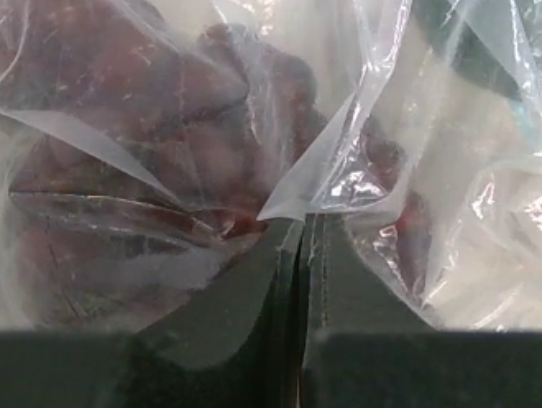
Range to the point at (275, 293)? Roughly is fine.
94 mm.
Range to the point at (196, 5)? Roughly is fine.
172 mm.
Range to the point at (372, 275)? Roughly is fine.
99 mm.
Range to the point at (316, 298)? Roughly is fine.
91 mm.
